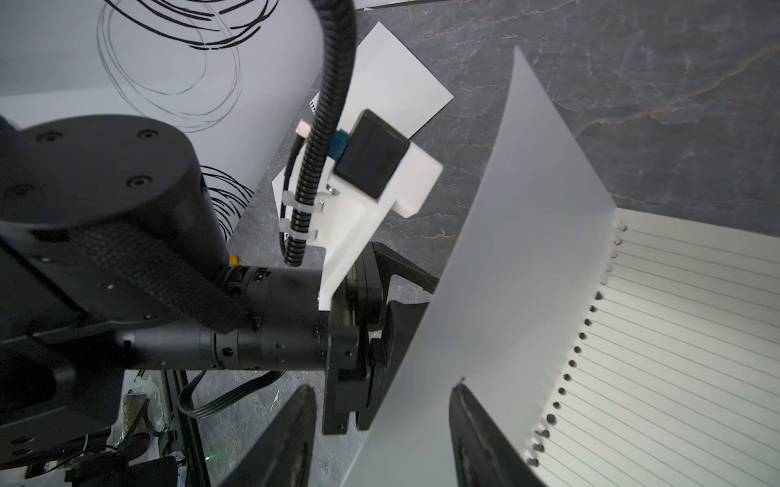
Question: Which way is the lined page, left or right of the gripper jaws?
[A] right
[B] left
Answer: [A] right

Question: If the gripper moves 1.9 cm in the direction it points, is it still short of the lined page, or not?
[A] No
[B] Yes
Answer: [B] Yes

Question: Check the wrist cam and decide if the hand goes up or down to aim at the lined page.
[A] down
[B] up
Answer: [A] down

